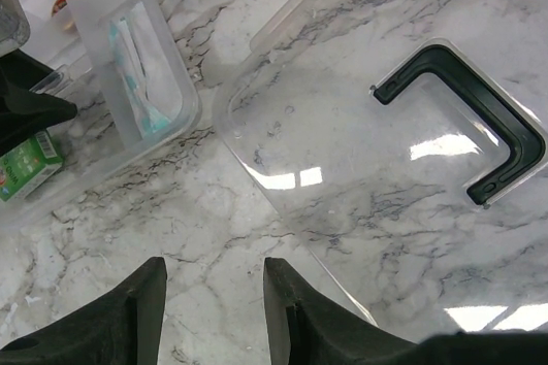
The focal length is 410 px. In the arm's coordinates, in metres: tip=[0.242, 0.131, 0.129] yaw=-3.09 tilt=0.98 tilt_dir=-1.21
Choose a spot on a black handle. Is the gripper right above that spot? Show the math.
Black handle: at (436, 59)
Where the gripper would land: (294, 249)
Offset right in the picture: about 0.080 m
Offset up in the picture: about 0.098 m
Picture right, in the arm's axes = (cos(yaw), sin(yaw)) = (cos(-3.09), sin(-3.09)) = (-0.999, -0.052)
Picture up, in the arm's axes = (-sin(yaw), cos(yaw)) = (0.052, -0.999)
Move = offset right * picture right + offset up * picture up = 0.080 * (-0.999, -0.052) + 0.098 * (0.052, -0.999) = (-0.075, -0.102) m
New position = tip + move = (0.242, 0.131) + (-0.075, -0.102) = (0.167, 0.029) m
Distance to move = sqrt((-0.075)^2 + (-0.102)^2) = 0.127 m
Lined up (within 0.02 m)? 0.127 >= 0.02, so no
